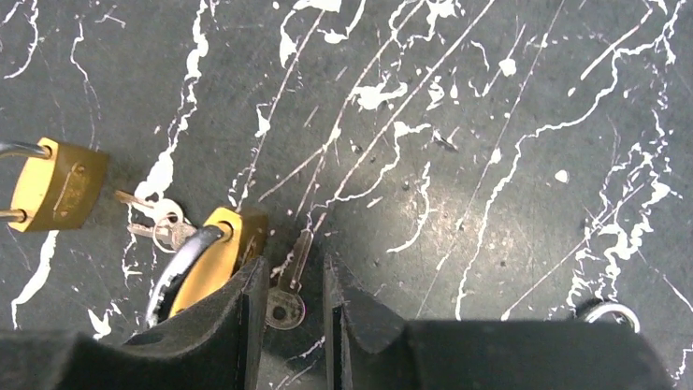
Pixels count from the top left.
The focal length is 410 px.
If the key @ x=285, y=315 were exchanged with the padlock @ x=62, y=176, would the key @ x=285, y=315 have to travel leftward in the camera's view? yes
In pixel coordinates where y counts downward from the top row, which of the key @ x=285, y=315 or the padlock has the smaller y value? the padlock
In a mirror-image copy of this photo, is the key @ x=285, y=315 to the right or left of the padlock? left
